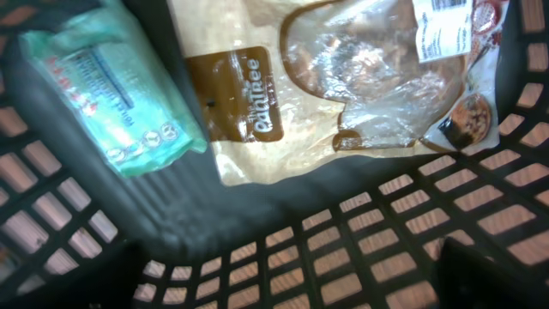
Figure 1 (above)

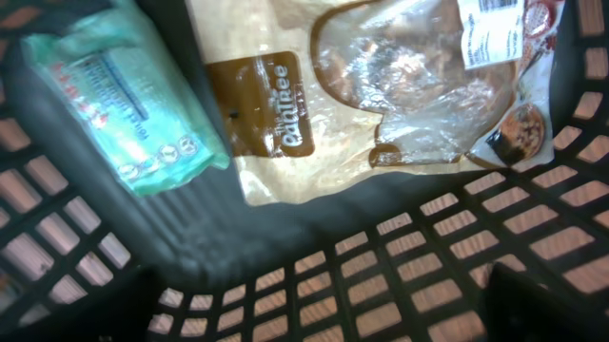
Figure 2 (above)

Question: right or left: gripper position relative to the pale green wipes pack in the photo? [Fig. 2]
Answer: right

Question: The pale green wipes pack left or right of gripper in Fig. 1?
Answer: left

